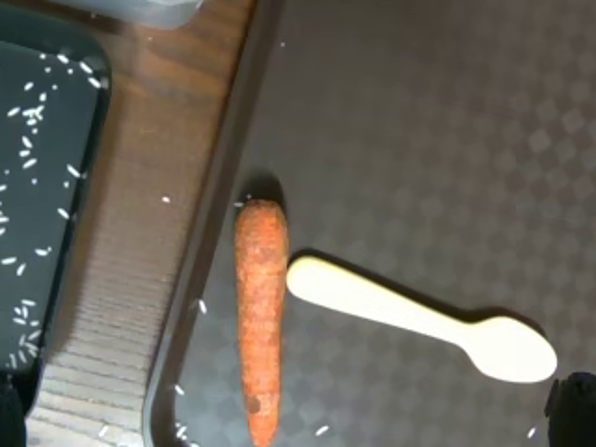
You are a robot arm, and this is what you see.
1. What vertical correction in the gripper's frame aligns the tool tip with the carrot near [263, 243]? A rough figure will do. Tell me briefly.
It's 3 in down in the gripper's frame.
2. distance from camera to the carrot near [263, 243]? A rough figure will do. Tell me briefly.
Measured from the camera, the carrot is 11 in away.
